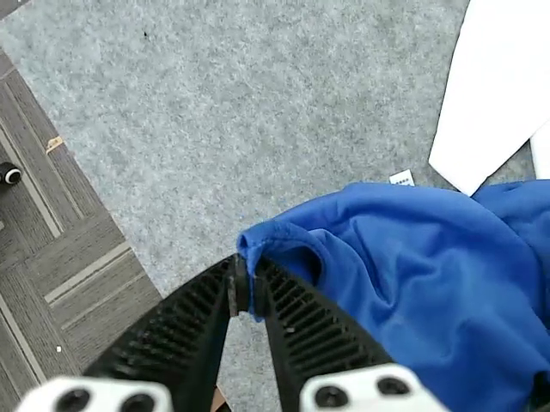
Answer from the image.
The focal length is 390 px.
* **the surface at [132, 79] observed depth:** 29.8 cm
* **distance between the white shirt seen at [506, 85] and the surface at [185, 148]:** 21.3 cm
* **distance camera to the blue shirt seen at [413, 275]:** 21.8 cm
